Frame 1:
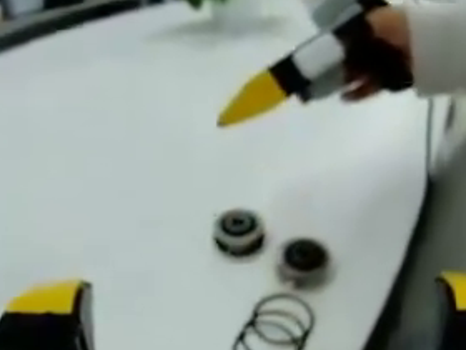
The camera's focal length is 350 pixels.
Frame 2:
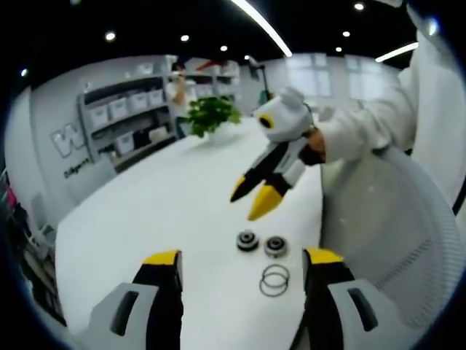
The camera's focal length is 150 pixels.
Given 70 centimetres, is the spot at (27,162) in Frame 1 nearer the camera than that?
yes
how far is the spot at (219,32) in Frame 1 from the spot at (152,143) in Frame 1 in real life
57.4 centimetres
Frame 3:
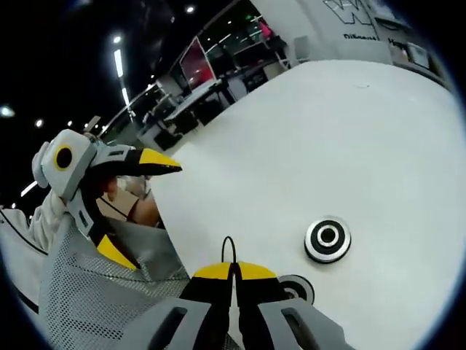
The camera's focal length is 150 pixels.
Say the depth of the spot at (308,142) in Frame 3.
21.9 centimetres
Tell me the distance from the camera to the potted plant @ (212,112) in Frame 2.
80.7 centimetres
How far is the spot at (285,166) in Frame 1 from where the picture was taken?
39.4 centimetres
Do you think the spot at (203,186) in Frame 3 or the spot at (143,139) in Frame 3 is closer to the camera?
the spot at (203,186) in Frame 3
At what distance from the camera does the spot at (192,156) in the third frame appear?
39.7 centimetres
